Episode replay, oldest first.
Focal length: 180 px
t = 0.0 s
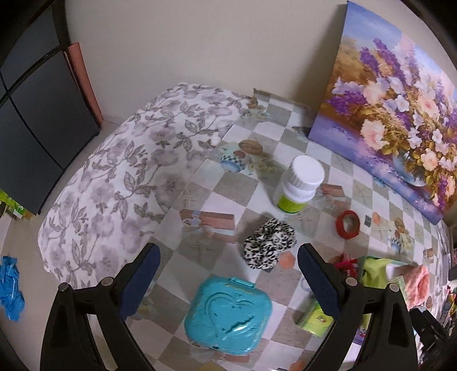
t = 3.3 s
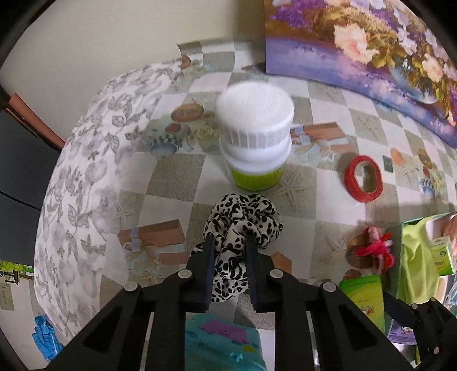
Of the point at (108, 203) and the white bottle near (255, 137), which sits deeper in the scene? The point at (108, 203) is more distant.
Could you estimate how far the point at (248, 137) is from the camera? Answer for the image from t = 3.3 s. Approximately 0.095 m.
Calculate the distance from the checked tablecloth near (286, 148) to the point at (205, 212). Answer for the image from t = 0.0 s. It's about 0.226 m.
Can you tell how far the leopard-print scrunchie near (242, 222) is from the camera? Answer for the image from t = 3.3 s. Approximately 0.122 m.
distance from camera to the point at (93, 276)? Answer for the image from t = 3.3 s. 0.178 m from the camera.
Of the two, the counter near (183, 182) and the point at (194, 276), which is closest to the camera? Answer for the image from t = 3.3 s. The point at (194, 276), by the look of it.
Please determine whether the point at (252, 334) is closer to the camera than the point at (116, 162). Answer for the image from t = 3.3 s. Yep
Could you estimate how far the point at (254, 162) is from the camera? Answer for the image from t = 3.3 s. It's 0.119 m away.
